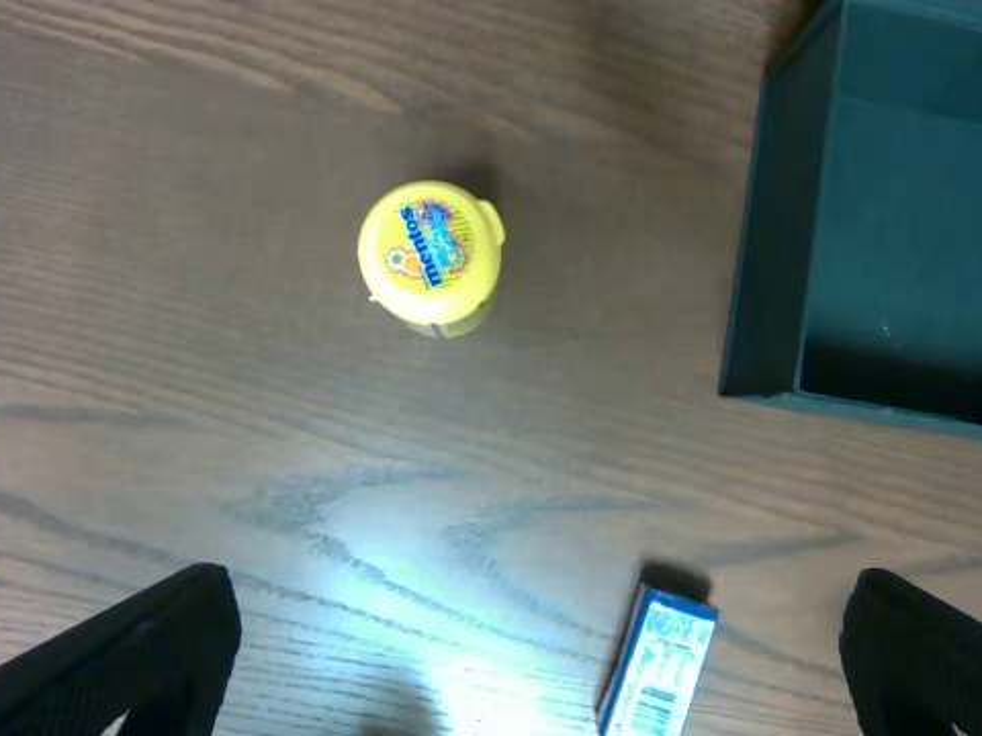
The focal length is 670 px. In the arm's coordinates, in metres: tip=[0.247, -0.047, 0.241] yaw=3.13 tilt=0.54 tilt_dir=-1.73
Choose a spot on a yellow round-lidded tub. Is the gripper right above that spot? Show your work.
Yellow round-lidded tub: at (432, 227)
Spot straight below the gripper: (486, 469)
Gap right in the picture: about -0.024 m
Gap up in the picture: about 0.100 m
Picture right, in the arm's axes = (cos(yaw), sin(yaw)) = (cos(3.13), sin(3.13)) = (-1.000, 0.012)
Picture up, in the arm's axes = (-sin(yaw), cos(yaw)) = (-0.012, -1.000)
Move = gap right * picture right + gap up * picture up = -0.024 * (-1.000, 0.012) + 0.100 * (-0.012, -1.000) = (0.023, -0.100) m
Target = tip + move = (0.247, -0.047) + (0.023, -0.100) = (0.270, -0.147) m
Distance to move = sqrt(0.023^2 + (-0.100)^2) = 0.103 m
Lined up (within 0.02 m)? 0.103 >= 0.02, so no
